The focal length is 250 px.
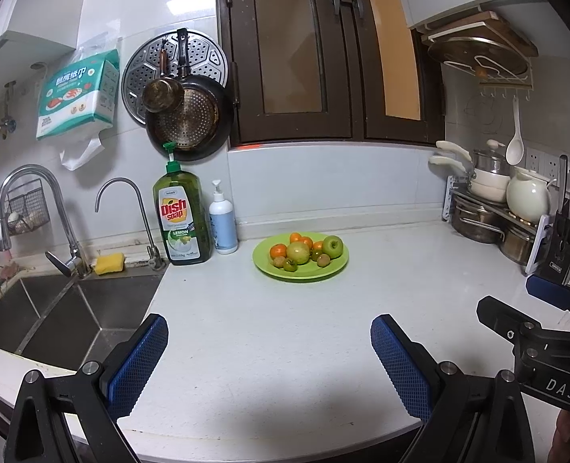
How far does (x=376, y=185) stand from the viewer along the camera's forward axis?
2.310ft

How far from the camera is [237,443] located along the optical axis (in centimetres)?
19.3

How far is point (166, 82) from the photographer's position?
422mm

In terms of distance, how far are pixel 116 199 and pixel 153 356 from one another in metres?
0.685

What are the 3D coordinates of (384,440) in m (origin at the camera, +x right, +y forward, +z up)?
(0.123, 0.192, -0.241)

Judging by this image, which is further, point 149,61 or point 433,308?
point 149,61

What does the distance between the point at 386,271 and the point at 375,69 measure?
0.614 m

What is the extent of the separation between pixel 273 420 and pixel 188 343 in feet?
0.611

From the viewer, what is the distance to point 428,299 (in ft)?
1.330

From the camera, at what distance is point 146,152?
22.09 inches

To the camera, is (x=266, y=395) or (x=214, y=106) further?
(x=214, y=106)

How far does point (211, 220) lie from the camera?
0.583 meters

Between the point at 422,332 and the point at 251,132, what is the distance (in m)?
0.636

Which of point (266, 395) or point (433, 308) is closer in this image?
point (266, 395)

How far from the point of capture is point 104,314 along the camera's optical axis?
57.9cm

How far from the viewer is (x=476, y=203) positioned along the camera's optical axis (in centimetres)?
58.4

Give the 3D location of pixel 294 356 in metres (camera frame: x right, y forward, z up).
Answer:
(0.015, 0.317, -0.177)

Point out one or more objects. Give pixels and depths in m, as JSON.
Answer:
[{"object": "white bench", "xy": [272, 334], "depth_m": 0.359}, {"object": "green plate", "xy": [328, 269], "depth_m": 0.495}, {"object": "fruits", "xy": [301, 251], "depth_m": 0.526}]
